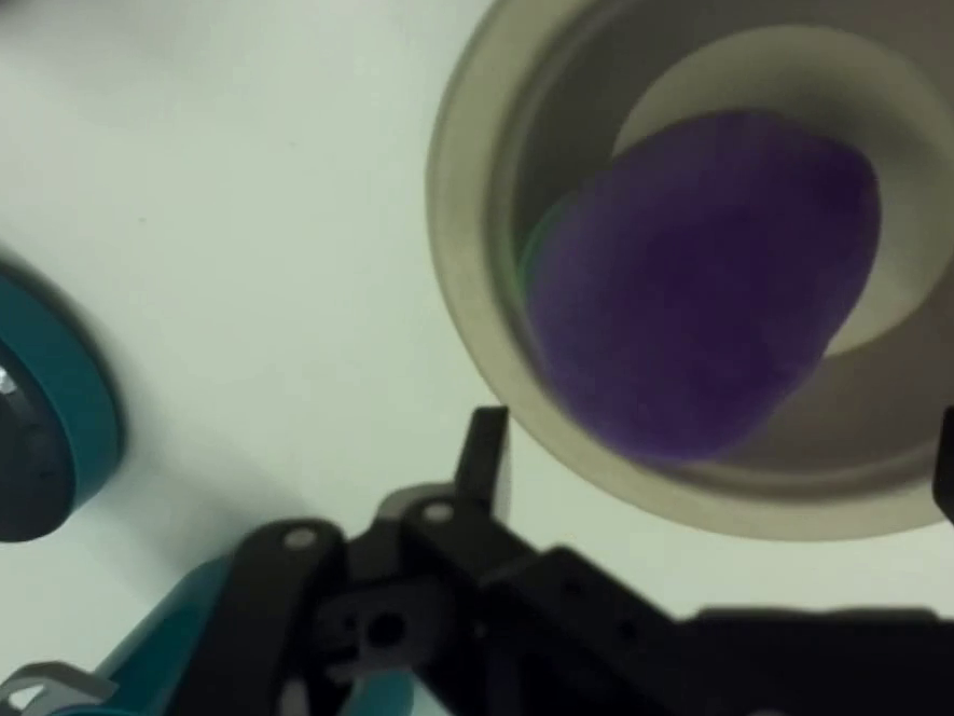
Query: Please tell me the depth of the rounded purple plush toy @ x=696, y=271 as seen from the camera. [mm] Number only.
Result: 145
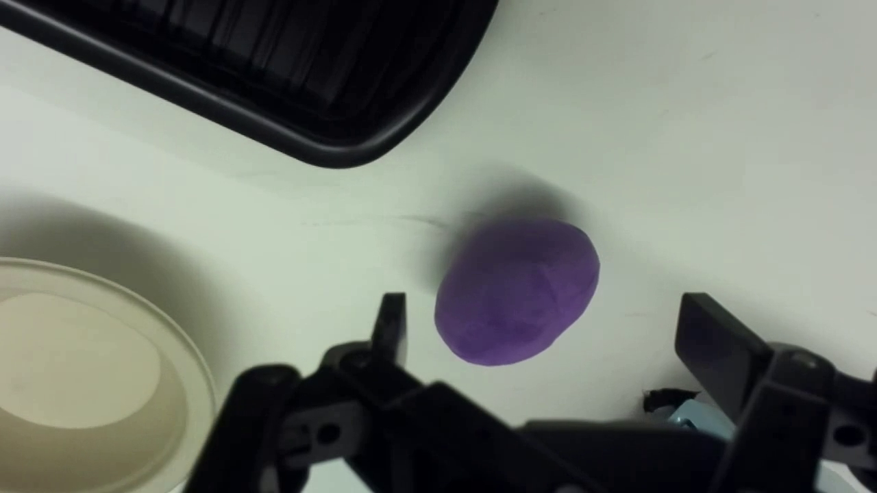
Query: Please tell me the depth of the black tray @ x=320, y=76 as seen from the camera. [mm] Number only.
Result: 223
